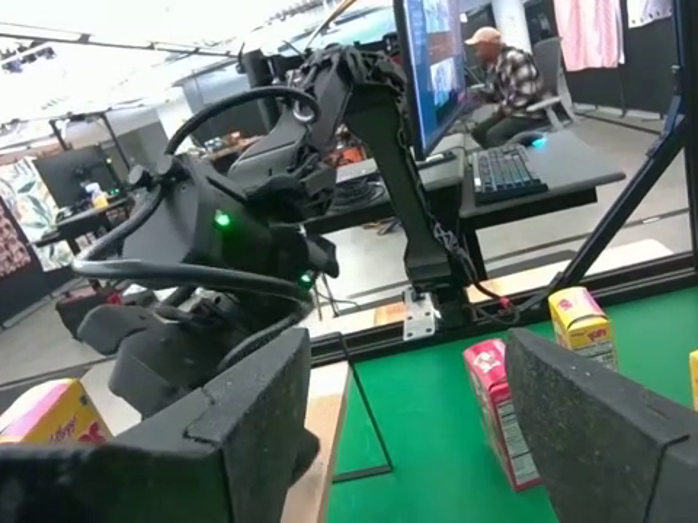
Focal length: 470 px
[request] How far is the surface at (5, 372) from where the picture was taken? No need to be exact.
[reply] About 3836 mm
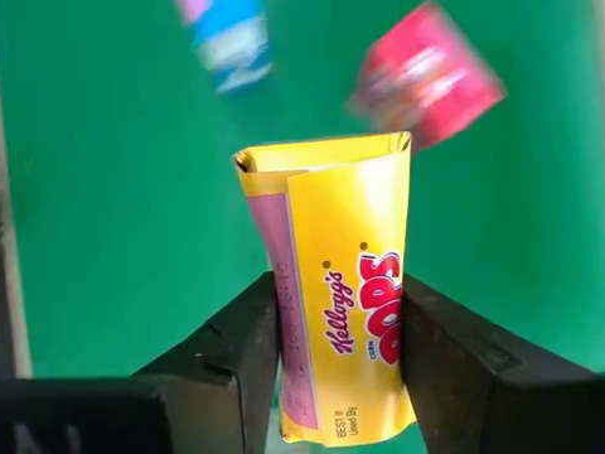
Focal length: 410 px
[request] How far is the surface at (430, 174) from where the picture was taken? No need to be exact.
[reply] About 373 mm
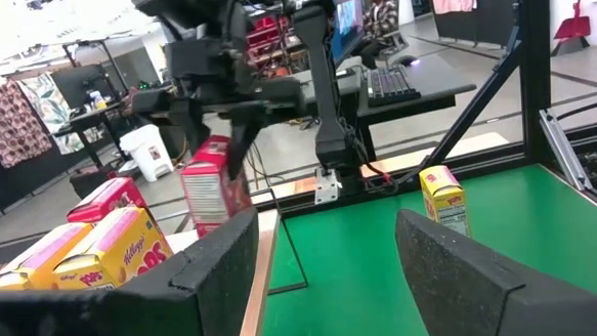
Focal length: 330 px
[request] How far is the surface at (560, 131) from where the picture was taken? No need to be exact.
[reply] About 575 mm
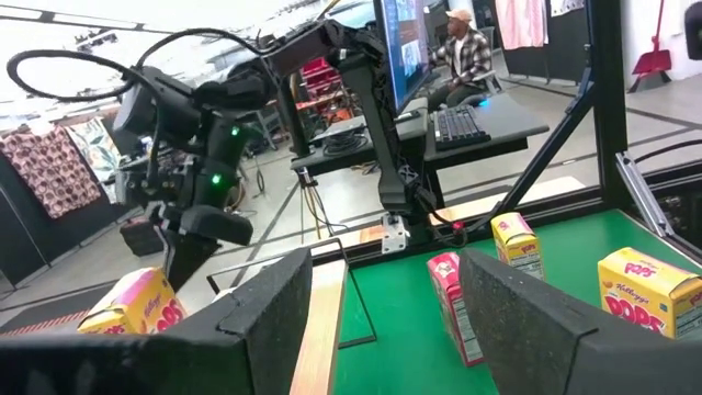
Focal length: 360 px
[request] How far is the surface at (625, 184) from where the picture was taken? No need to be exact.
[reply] About 606 mm
